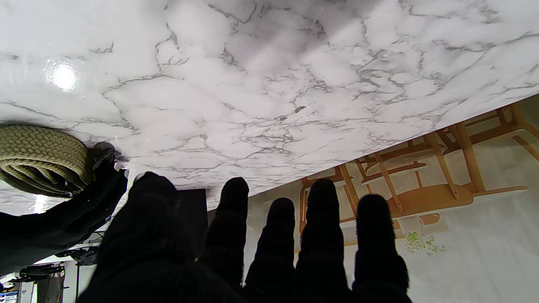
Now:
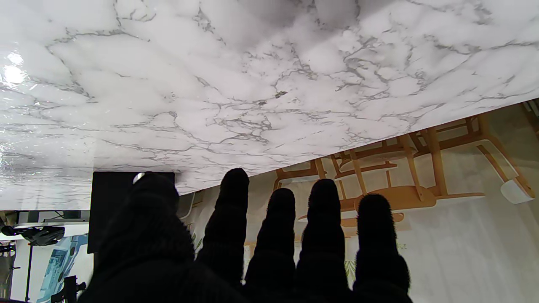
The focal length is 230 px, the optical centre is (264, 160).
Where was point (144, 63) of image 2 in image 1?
[179, 97]
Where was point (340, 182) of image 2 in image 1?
[368, 186]
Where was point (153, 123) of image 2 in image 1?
[186, 146]
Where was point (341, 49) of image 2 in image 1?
[353, 63]
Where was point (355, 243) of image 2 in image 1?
hidden
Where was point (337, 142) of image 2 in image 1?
[359, 146]
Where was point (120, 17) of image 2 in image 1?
[160, 63]
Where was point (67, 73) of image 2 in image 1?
[117, 112]
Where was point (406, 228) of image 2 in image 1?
[444, 229]
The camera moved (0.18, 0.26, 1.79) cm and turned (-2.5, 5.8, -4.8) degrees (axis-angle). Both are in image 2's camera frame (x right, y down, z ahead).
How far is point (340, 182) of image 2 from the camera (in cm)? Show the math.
Same point in image 1: (368, 186)
Lens distortion: small
Corrected for the turn = (368, 186) rotated by (2.5, -5.8, 4.8) degrees = (339, 182)
Parallax in x = 339 - 340 = -1 px, too small to triangulate
Depth ≈ 63.6 cm
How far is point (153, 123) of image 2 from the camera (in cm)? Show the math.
Same point in image 1: (186, 146)
Lens distortion: small
Corrected for the turn = (186, 146) rotated by (2.5, -5.8, 4.8) degrees = (161, 127)
Parallax in x = 161 - 153 = 8 px, too small to triangulate
Depth ≈ 27.7 cm
